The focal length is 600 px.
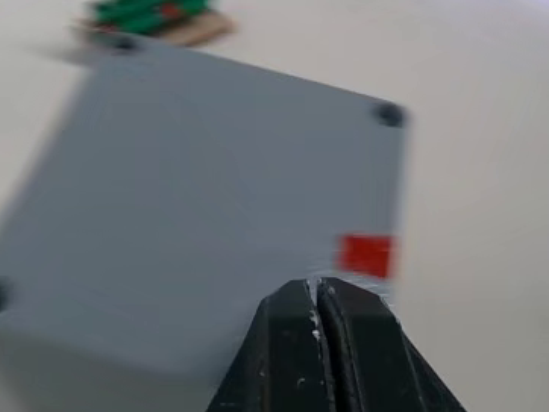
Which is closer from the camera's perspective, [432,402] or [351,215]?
[432,402]

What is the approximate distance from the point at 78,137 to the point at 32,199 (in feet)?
0.057

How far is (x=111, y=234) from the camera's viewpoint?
103mm

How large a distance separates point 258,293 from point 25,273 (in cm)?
3.9

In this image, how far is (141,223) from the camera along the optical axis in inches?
4.17

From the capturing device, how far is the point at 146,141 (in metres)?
0.119

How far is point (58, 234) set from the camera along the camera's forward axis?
0.333 feet

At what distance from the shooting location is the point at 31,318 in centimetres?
9.3

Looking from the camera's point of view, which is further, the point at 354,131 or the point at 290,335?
the point at 354,131

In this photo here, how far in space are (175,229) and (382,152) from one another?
4.8 centimetres

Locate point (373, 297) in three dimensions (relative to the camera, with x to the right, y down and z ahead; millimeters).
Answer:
(15, 14, 87)

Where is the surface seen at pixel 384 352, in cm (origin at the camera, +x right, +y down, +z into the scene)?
(1.3, 1.8, 7.1)

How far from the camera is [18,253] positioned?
0.320 ft

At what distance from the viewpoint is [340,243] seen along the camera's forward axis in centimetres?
11.1

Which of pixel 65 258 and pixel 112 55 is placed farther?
pixel 112 55

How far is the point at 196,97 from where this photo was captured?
5.07 inches

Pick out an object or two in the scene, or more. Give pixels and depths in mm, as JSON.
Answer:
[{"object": "lid", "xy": [197, 208], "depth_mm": 110}]

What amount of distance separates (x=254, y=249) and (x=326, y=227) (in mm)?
15
